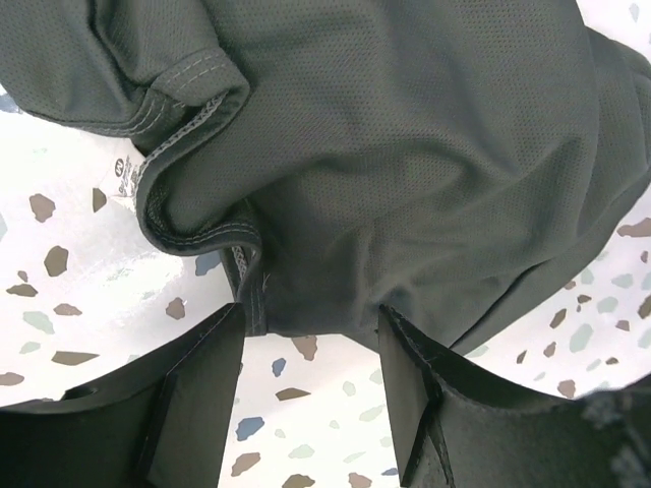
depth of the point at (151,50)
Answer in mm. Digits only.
109

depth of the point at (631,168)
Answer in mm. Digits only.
160

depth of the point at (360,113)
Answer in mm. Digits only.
119

